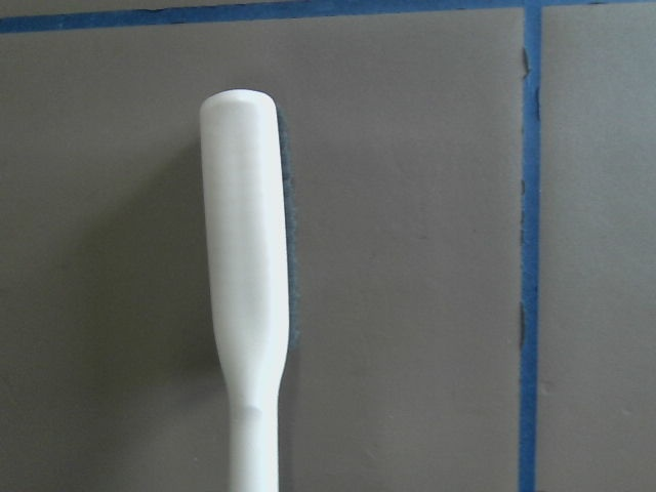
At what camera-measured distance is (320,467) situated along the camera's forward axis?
0.297 metres

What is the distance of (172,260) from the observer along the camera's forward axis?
0.299 m

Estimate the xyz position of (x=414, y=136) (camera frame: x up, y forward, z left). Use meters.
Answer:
(0.065, 0.285, -0.051)

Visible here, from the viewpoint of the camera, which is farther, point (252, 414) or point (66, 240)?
point (66, 240)

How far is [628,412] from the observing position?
0.282 meters

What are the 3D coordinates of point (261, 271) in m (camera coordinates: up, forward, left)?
(-0.013, 0.235, 0.033)

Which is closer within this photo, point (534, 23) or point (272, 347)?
point (272, 347)

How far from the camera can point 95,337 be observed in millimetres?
305

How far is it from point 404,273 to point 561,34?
16.7 centimetres

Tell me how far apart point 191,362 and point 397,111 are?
202 millimetres

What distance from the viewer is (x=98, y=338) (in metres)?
0.305

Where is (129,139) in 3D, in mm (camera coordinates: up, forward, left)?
(66, 298, 126)

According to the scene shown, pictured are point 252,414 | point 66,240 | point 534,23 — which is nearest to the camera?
point 252,414

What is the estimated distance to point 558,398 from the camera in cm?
28.4

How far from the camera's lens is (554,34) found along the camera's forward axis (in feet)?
0.908

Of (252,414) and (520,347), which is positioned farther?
(520,347)

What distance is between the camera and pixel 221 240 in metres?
0.236

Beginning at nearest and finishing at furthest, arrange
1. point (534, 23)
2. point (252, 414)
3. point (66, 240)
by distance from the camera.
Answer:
point (252, 414), point (534, 23), point (66, 240)

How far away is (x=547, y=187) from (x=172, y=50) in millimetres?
242

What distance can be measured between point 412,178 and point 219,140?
0.383ft

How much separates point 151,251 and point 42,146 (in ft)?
0.321

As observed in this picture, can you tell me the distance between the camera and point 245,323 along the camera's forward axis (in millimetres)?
235

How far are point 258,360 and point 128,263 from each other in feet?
0.402
